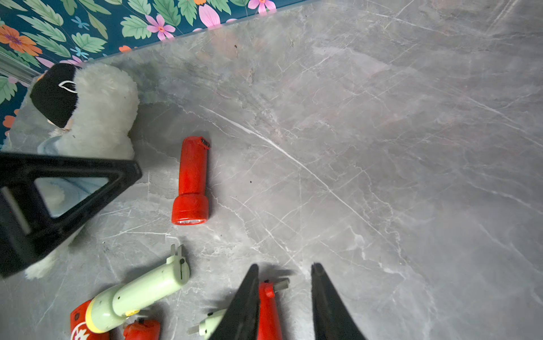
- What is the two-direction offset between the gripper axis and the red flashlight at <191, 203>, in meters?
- Move 0.120m to the left and 0.067m down.
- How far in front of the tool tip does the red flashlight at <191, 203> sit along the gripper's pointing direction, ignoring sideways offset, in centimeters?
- Estimated 14.1cm.
